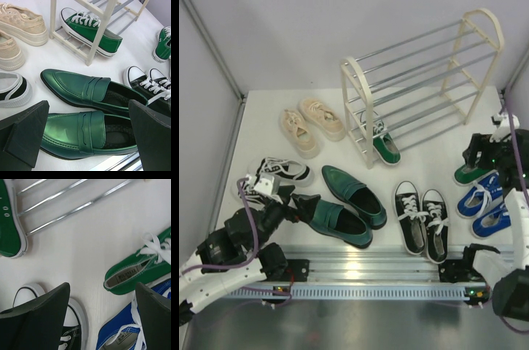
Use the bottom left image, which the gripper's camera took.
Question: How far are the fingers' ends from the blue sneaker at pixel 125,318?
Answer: 141 millimetres

